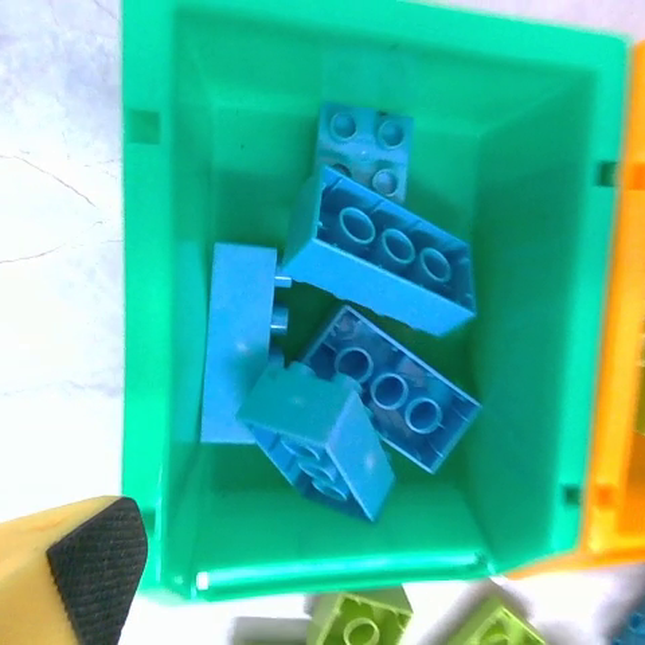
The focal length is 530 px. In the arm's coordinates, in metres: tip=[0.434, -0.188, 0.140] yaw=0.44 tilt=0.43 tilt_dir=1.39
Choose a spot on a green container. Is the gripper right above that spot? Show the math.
Green container: at (540, 202)
Spot straight below the gripper: (349, 430)
Error right in the image ≈ 0.060 m
Error up in the image ≈ 0.064 m
Image right, in the arm's axes = (cos(yaw), sin(yaw)) = (cos(0.44), sin(0.44)) = (0.905, 0.426)
Image up, in the arm's axes = (-sin(yaw), cos(yaw)) = (-0.426, 0.905)
Move = error right × image right + error up × image up = 0.060 × (0.905, 0.426) + 0.064 × (-0.426, 0.905) = (0.027, 0.083) m
New position = tip + move = (0.434, -0.188) + (0.027, 0.083) = (0.461, -0.105) m
Length of the move = √(0.027² + 0.083²) = 0.087 m
Lined up (within 0.02 m)? 0.087 ≥ 0.02, so no
